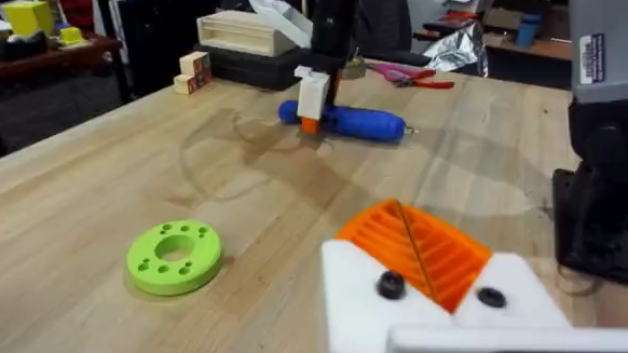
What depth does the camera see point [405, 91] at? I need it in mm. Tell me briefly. 816 mm, roughly.
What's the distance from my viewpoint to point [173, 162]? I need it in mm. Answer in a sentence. It's about 548 mm away.
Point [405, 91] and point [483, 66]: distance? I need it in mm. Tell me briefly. About 914 mm.
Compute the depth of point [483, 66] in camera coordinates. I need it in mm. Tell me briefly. Looks like 1556 mm.
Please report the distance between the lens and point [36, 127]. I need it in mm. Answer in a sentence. It's about 2414 mm away.
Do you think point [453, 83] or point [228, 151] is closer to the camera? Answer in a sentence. The closer one is point [228, 151].
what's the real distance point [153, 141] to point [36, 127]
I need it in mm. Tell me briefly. roughly 2364 mm
